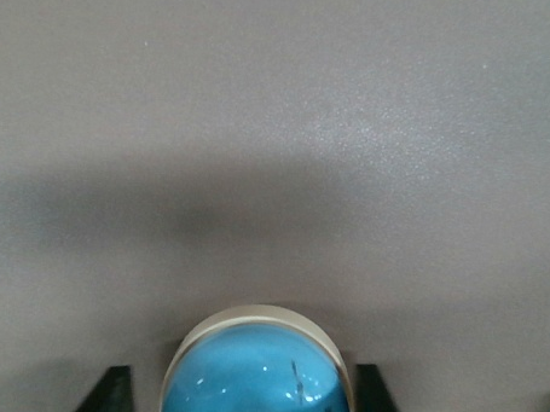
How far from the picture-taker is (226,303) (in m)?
0.161

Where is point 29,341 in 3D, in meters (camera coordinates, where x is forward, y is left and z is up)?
(0.161, 0.086, -0.047)

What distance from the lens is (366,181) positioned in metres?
0.157

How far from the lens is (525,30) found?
0.154m

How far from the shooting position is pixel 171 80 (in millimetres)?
155

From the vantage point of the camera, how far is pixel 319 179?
157 mm

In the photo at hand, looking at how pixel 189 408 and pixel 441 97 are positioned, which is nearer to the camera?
pixel 189 408

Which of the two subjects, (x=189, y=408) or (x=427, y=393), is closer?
(x=189, y=408)

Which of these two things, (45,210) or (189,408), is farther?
(45,210)

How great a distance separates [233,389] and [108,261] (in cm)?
6.3

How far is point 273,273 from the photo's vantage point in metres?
0.160

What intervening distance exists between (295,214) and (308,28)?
0.062 meters

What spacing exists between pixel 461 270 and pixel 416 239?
0.019 m

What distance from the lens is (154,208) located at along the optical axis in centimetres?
15.8

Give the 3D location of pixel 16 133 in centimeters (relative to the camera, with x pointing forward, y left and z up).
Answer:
(15.7, 8.7, 2.4)

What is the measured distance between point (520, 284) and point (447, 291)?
2.5 cm

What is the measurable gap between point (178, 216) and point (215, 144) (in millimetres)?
28

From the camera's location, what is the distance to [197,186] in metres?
0.158

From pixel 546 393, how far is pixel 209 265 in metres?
0.125

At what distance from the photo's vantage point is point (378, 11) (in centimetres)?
15.3

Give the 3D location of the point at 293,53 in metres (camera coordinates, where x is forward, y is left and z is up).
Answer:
(0.155, -0.006, 0.050)
